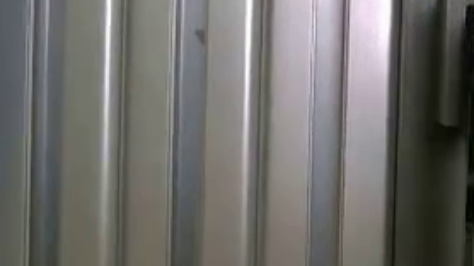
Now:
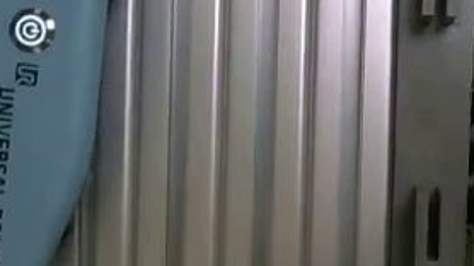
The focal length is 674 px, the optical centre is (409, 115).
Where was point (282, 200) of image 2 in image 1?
out of view
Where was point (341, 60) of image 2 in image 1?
[306, 183]
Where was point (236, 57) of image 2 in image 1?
[134, 178]
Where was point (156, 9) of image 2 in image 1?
[4, 101]
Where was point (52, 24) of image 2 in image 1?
out of view
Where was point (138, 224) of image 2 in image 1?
out of view
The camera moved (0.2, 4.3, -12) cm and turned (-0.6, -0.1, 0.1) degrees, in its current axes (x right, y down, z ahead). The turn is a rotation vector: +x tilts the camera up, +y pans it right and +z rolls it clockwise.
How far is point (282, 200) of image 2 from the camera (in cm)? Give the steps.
In image 1: out of view, so can't triangulate
Estimated depth ≈ 31.2 cm
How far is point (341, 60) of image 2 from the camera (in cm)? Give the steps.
In image 1: (306, 183)
Lens distortion: small
With the camera's turn undone = (306, 183) rotated by (0.6, 0.1, -0.1) degrees = (307, 176)
Disparity in y = 176 - 60 = 116 px
Pixels from centre = 176 - 115 = 61 px
Depth = (focal length × move down - pixels from centre × move ahead) / disparity = (674 × 4.3 - 61 × (-12)) / 116 = (2898.2 - (-732)) / 116 = 3630.2 / 116 = 31.3 cm
